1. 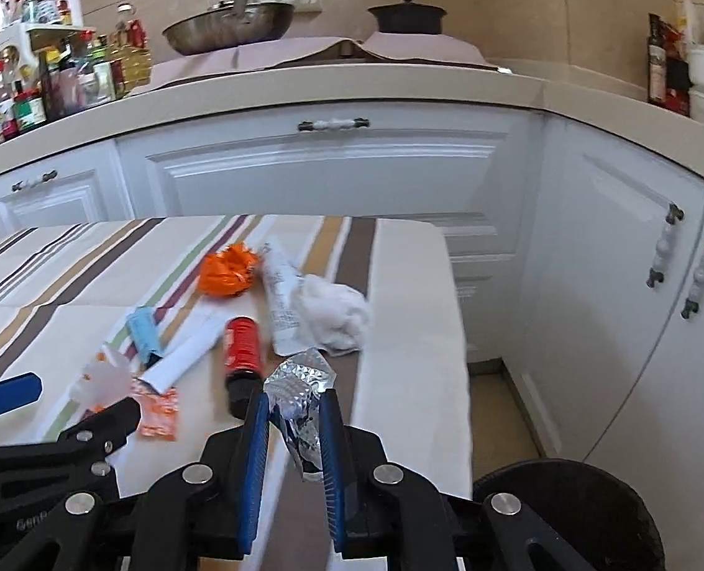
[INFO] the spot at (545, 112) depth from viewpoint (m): 0.620
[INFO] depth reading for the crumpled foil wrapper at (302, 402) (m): 0.128
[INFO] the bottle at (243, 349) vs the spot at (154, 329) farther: spot at (154, 329)
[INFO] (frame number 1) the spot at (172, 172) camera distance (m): 0.612
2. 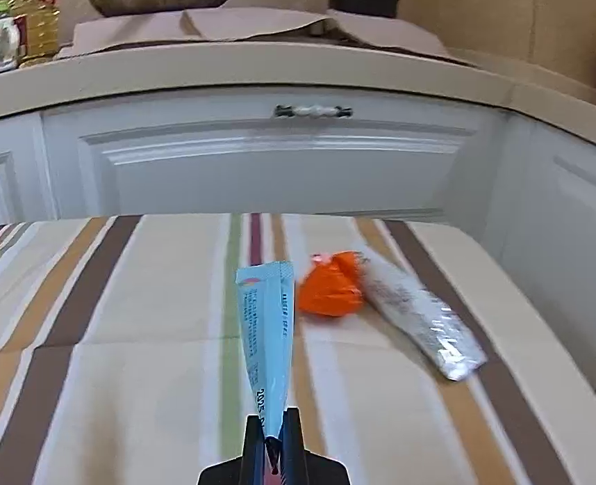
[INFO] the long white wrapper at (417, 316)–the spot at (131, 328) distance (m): 0.191
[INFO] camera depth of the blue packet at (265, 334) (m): 0.135
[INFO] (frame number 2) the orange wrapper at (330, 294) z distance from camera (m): 0.275
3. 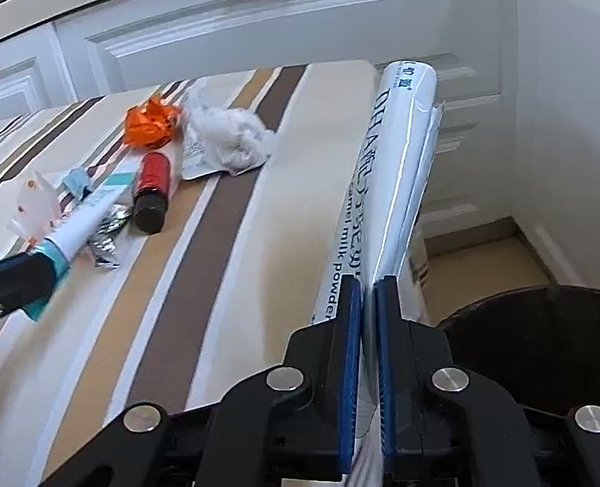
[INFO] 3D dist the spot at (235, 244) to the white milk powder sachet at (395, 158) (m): 0.129
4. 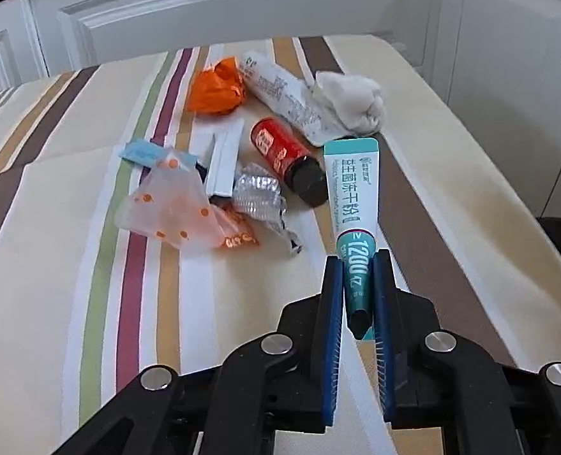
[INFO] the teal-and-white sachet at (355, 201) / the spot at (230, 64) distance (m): 0.201
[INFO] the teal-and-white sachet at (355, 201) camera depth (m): 0.139
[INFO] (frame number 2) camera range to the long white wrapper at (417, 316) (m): 0.269
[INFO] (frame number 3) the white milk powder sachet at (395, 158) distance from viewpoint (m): 0.141
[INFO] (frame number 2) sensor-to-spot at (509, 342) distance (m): 0.281
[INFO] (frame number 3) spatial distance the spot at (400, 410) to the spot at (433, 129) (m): 0.107
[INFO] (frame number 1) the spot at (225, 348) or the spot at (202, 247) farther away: spot at (202, 247)
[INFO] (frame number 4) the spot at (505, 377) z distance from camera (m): 0.064
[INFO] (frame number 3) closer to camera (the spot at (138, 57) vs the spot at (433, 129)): spot at (433, 129)
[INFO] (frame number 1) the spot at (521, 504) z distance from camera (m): 0.067
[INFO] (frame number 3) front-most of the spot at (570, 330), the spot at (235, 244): spot at (235, 244)
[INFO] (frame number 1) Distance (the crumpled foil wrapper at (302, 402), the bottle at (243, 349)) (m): 0.102
